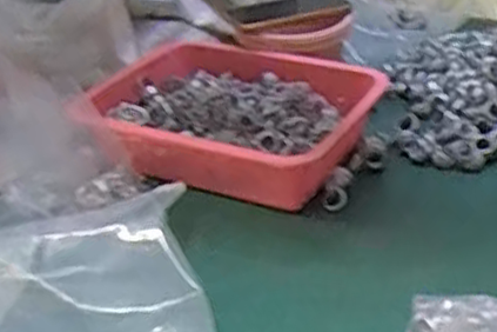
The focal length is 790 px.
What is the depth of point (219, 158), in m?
0.822
